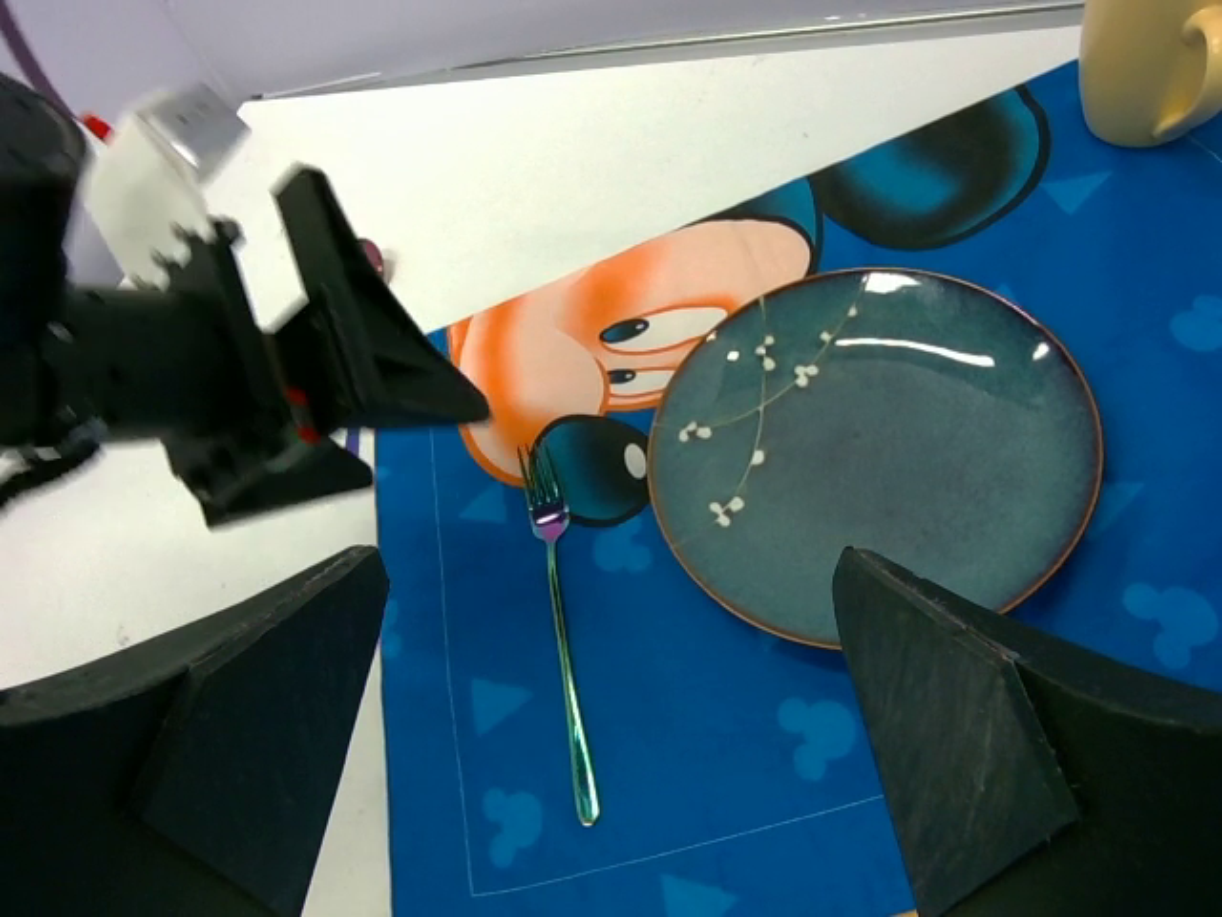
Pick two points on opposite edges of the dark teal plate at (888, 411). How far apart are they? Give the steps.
True size ≈ 21.0 cm
Edge pixels: (654, 498), (1095, 404)
Apparent size = √((1095 - 654)² + (498 - 404)²) = 451 px
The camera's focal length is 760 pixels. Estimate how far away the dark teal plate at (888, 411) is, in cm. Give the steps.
Depth = focal length · true size / apparent size = 760 · 21.0 / 451 = 35.4 cm
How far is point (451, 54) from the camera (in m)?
0.73
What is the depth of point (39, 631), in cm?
55.5
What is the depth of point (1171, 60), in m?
0.37
